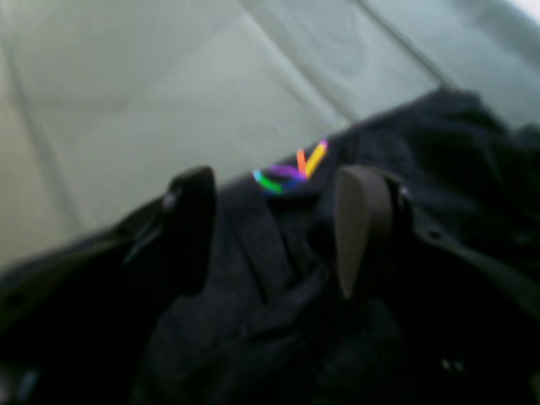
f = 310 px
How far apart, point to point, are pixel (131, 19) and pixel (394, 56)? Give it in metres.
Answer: 0.269 m
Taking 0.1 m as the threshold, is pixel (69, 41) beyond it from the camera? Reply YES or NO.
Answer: YES
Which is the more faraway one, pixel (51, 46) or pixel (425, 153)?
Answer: Pixel (51, 46)
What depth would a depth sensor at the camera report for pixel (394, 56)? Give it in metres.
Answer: 0.309 m
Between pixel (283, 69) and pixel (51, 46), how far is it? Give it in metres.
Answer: 0.217 m
